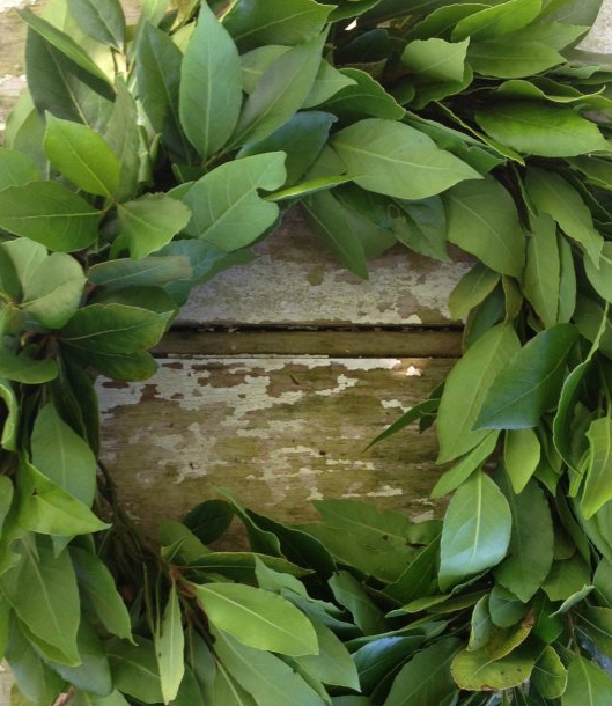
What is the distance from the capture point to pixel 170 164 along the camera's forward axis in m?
0.70

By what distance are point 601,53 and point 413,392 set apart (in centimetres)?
35

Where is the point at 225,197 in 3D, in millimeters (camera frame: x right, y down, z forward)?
(-58, -110, 620)

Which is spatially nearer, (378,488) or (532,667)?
(532,667)

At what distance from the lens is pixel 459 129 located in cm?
73

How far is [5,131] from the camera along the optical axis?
72cm

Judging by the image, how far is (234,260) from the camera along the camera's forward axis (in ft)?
2.32

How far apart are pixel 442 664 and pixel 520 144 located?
413 mm

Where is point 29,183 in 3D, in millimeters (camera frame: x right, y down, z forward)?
(-187, -114, 590)

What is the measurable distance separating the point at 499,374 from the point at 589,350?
0.10 meters

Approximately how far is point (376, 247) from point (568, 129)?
18 centimetres

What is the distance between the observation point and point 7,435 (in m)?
0.54

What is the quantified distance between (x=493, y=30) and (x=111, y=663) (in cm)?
58

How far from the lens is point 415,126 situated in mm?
689

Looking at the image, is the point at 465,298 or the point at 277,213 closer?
the point at 277,213

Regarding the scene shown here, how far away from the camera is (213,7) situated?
2.35 ft

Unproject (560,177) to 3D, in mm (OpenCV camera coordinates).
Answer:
(210, -144, 718)

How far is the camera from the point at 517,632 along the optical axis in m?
0.63

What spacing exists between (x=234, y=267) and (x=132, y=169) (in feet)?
0.57

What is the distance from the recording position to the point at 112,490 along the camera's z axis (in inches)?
28.4

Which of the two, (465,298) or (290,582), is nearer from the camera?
(290,582)
